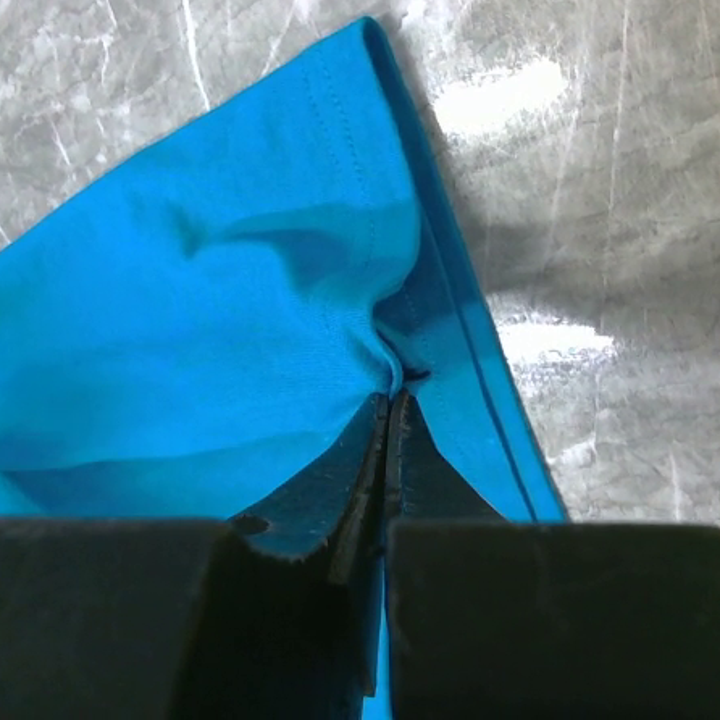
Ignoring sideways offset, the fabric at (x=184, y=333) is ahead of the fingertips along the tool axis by 6 cm.
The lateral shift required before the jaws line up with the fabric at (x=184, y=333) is 8 cm left.
